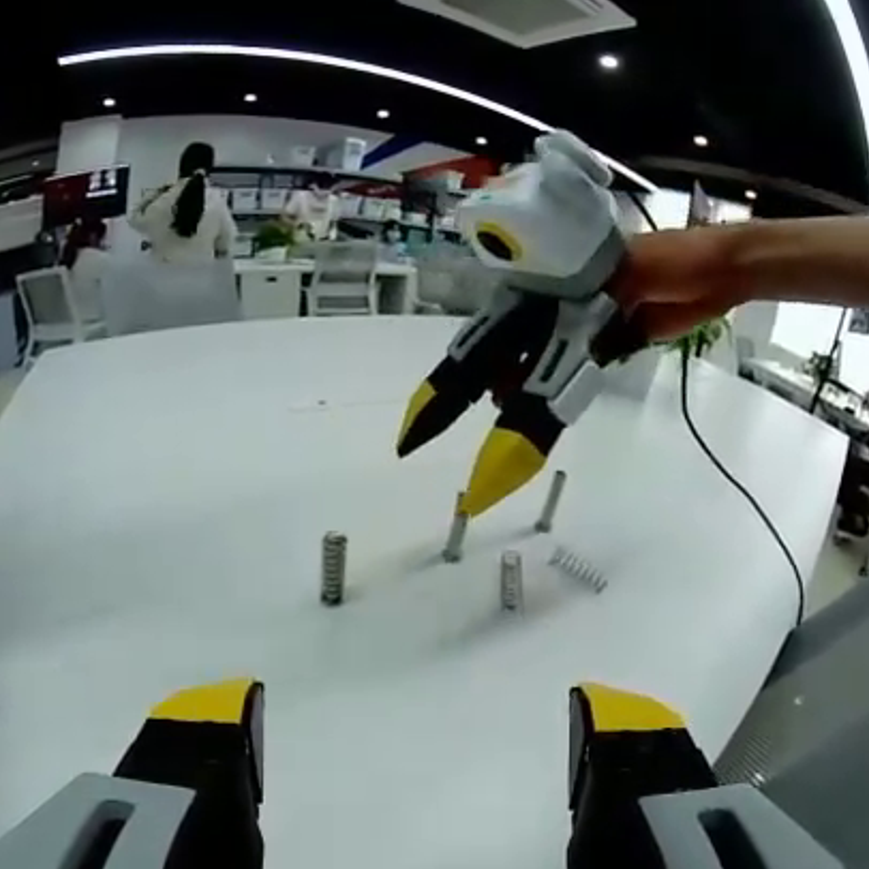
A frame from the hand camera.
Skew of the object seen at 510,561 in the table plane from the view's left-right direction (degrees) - 84°
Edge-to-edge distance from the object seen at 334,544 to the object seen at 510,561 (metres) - 0.115 metres
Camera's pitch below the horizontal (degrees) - 24°
